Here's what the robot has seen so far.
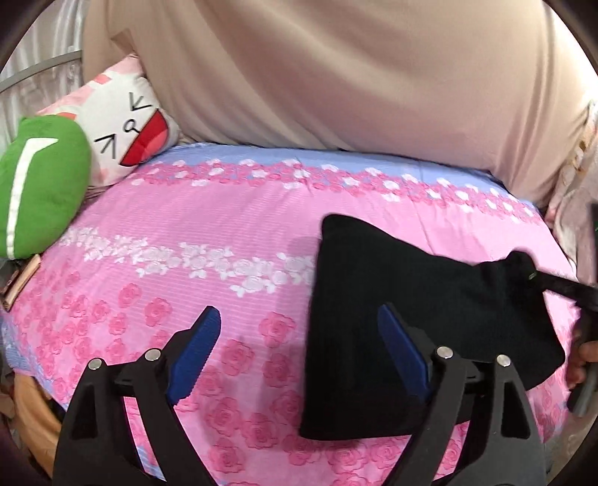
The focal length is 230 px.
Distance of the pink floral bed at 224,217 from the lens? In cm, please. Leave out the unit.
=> 35.6
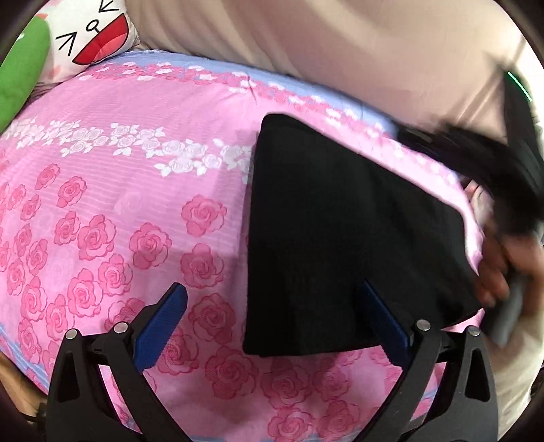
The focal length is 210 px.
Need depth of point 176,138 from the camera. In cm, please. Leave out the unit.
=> 20.8
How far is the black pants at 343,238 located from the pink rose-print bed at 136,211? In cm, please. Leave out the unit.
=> 16.4
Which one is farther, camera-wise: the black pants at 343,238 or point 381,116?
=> point 381,116
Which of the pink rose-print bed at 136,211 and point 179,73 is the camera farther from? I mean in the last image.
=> point 179,73
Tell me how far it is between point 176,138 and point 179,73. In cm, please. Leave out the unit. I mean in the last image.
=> 25.8
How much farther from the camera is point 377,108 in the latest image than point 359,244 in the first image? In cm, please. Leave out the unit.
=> 24.0
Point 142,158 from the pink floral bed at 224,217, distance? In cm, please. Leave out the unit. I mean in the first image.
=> 41.5
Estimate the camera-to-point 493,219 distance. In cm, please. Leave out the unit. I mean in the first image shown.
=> 38.7
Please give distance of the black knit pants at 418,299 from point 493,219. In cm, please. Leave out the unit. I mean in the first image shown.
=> 40.2
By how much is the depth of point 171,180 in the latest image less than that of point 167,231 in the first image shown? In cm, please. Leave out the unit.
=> 15.4
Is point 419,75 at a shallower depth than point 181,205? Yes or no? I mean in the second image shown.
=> No.
